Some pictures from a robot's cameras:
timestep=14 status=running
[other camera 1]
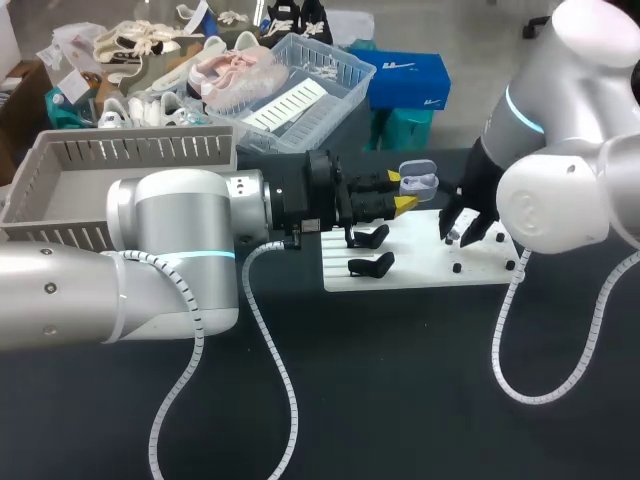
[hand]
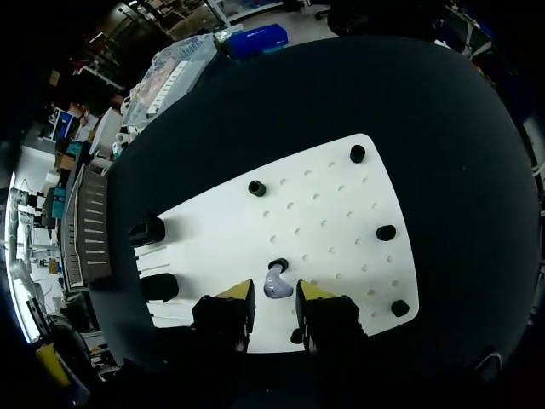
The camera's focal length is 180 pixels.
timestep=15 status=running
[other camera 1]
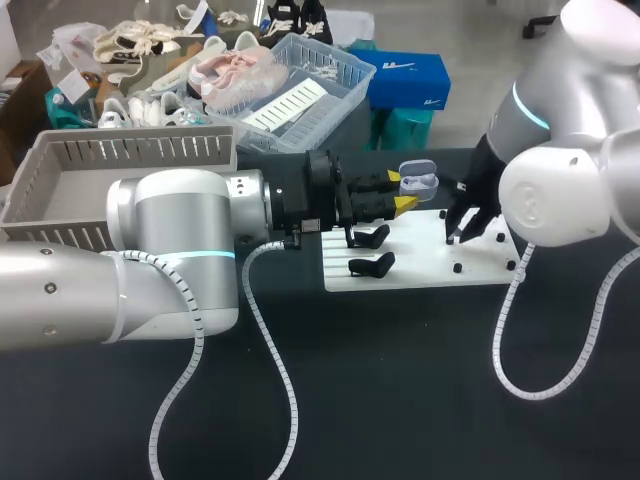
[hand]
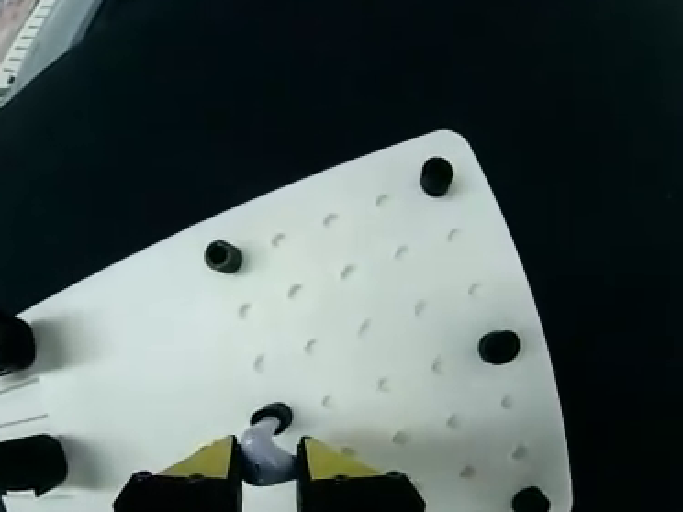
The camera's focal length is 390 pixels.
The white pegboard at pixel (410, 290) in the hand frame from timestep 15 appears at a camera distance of 0.13 m.
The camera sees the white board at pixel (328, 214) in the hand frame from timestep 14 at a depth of 0.13 m.
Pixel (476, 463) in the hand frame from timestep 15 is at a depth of 0.12 m.
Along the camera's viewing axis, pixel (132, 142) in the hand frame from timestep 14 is 0.24 m out.
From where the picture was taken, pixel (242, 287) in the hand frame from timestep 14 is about 0.09 m away.
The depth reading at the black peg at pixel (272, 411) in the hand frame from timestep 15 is 0.12 m.
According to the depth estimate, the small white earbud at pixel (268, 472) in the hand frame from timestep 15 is 0.08 m from the camera.
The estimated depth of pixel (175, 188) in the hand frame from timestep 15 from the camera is 0.16 m.
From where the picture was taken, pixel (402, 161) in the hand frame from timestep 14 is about 0.12 m away.
